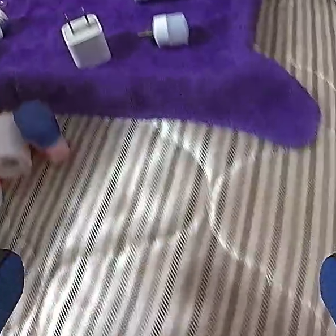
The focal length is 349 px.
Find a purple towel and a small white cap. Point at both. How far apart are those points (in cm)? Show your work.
Purple towel: pixel (178, 95), depth ≈ 19.3 cm
Small white cap: pixel (168, 28), depth ≈ 23.2 cm
Difference across the image ≈ 5.4 cm
Depth difference = 23.2 − 19.3 = 3.9 cm
Straight-line distance = √(difference across the image² + depth difference²) = √(5.4² + 3.9²) = 6.7 cm
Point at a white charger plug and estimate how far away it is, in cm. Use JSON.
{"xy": [84, 42], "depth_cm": 22.8}
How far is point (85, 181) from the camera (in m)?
0.202
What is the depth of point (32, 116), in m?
0.191
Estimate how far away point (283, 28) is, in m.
0.254
